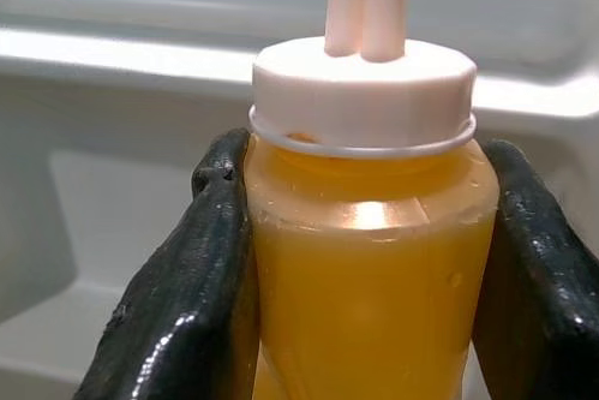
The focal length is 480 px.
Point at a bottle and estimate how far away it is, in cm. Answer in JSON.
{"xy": [373, 185], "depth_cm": 6.4}
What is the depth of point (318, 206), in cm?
6.4
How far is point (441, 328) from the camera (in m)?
0.07
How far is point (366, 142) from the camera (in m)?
0.06
